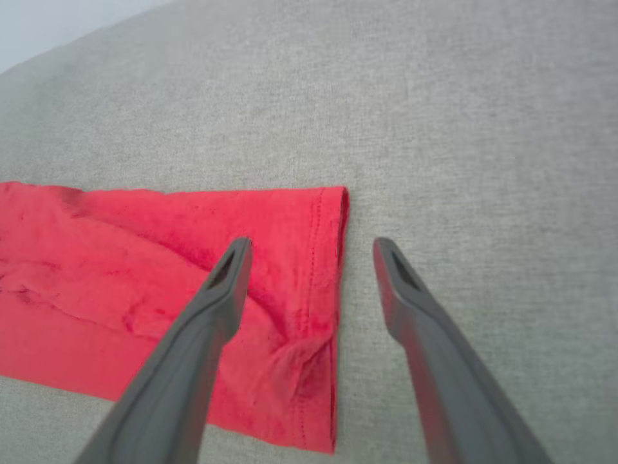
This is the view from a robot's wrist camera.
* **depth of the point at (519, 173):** 16.1 centimeters.
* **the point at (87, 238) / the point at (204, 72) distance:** 16.3 centimeters.
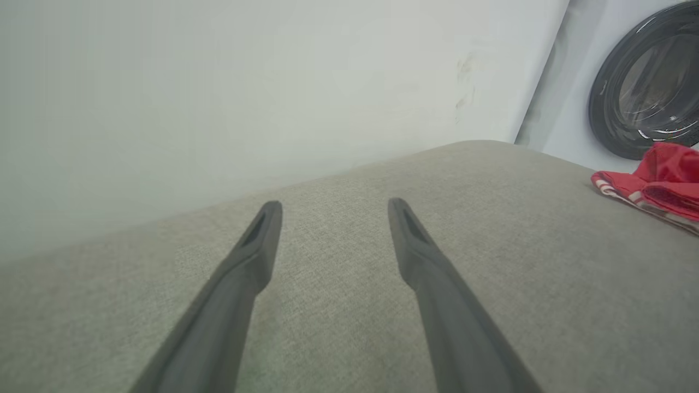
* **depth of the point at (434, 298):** 6.8 centimeters.
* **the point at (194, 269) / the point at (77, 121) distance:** 24.2 centimeters.
